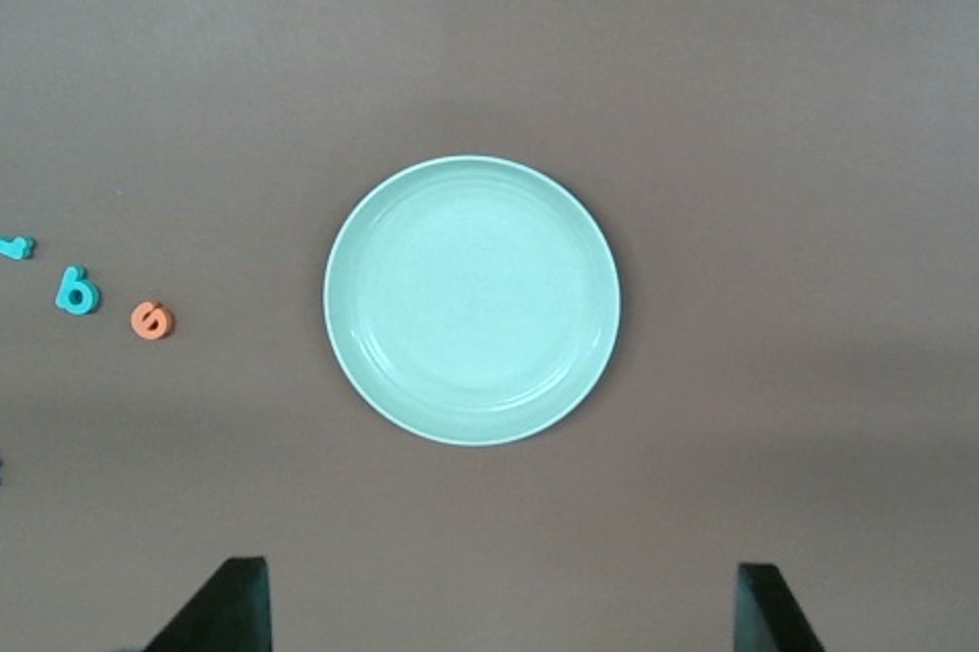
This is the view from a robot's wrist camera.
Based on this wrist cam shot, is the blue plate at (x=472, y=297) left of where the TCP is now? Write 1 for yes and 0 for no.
1

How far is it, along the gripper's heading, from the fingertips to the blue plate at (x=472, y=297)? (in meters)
0.392

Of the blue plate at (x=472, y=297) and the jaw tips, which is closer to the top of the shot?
the blue plate at (x=472, y=297)

